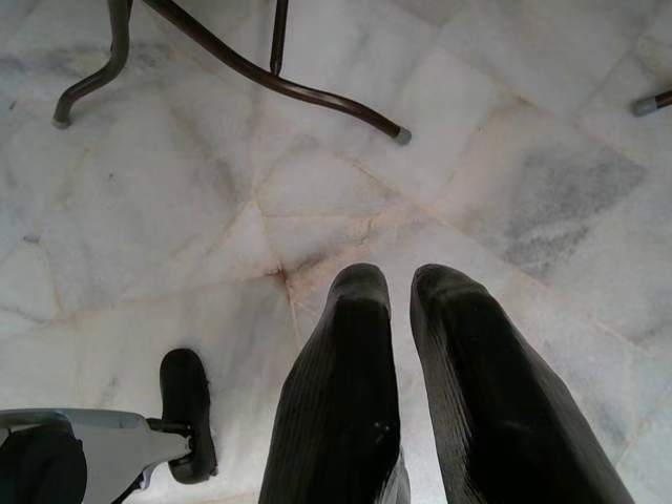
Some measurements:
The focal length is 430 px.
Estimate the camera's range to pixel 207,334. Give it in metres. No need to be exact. About 0.68 metres.
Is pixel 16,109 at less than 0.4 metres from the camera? Nope.
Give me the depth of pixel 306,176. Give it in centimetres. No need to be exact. About 72 centimetres.
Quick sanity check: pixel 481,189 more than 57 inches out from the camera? Nope.
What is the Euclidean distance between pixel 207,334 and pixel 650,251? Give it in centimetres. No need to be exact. About 70 centimetres.
